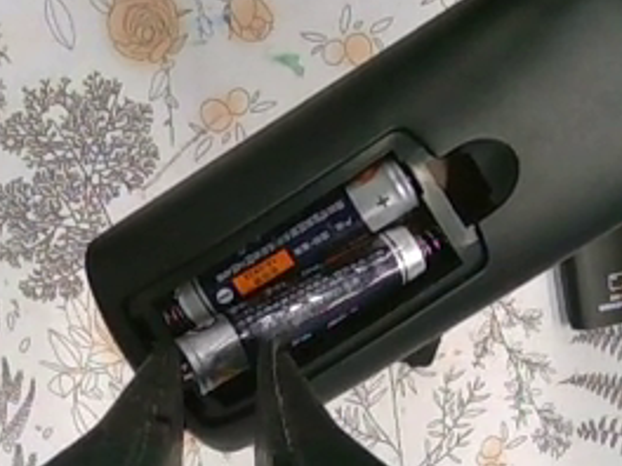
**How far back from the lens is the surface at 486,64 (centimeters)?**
About 14.8 centimeters.

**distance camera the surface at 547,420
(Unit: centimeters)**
About 38.8 centimeters.

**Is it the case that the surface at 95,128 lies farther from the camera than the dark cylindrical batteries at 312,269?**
Yes.

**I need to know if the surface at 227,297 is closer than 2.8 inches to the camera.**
No.

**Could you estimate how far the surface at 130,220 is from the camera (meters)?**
About 0.156 meters.

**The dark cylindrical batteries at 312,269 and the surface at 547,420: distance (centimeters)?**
About 26.6 centimeters.

